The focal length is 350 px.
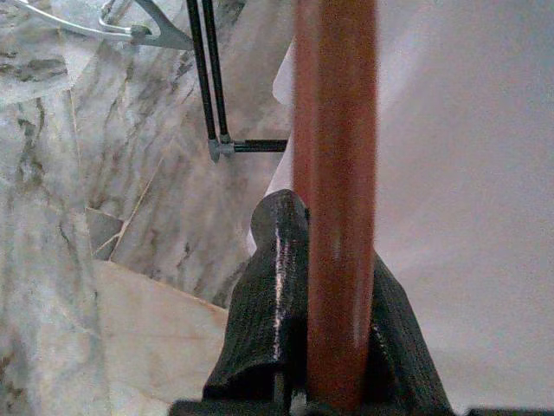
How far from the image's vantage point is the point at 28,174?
0.842 m

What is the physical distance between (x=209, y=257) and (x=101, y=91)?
521 mm

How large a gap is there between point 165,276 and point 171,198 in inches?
7.09

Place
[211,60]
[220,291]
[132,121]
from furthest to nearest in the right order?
[132,121], [220,291], [211,60]

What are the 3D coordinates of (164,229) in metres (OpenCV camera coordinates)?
(-0.257, 0.055, 0.809)

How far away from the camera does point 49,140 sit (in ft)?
2.841

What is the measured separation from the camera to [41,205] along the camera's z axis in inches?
32.34

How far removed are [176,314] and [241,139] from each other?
1.410ft

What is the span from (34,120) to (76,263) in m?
0.389

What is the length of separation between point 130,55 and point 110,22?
12.3 centimetres

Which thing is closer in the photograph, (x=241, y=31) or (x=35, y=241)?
(x=35, y=241)

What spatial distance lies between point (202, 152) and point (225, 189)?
11.3 centimetres

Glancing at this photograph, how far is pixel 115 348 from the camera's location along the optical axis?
73.9 cm

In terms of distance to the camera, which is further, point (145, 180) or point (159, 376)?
point (145, 180)

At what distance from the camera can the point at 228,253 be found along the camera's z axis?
79.5 cm

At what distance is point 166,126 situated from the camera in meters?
0.879

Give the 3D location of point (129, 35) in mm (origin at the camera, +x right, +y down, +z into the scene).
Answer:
(-384, -445, 919)

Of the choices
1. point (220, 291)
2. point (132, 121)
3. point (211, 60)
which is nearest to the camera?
point (211, 60)

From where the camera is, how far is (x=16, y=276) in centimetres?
77.7

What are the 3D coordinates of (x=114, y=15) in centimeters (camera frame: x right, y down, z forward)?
(-44.7, -52.6, 97.1)

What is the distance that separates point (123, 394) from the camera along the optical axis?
0.716 m

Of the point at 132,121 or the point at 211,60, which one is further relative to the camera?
the point at 132,121

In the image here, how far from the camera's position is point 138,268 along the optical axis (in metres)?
0.785
